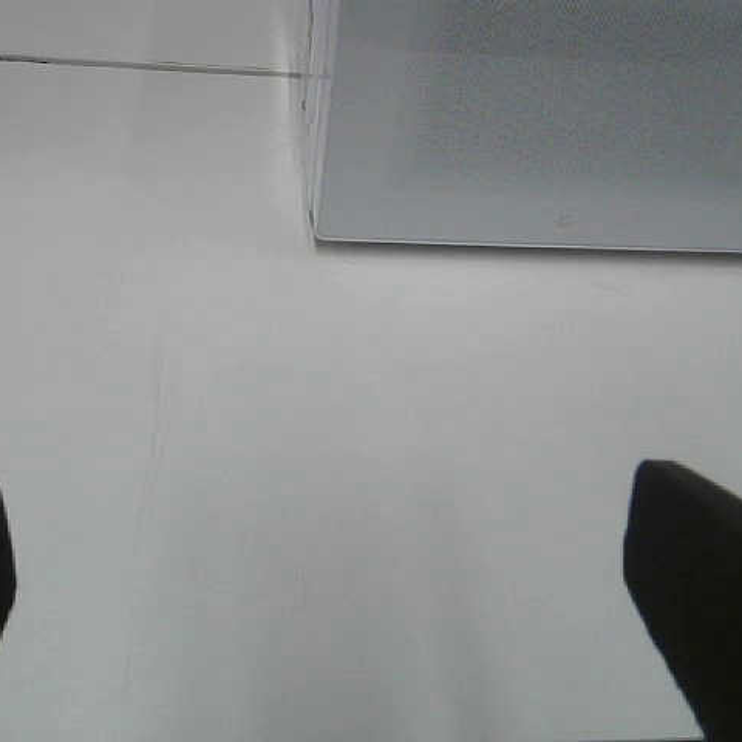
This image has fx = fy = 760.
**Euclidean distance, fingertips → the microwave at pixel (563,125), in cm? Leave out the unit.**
42.1

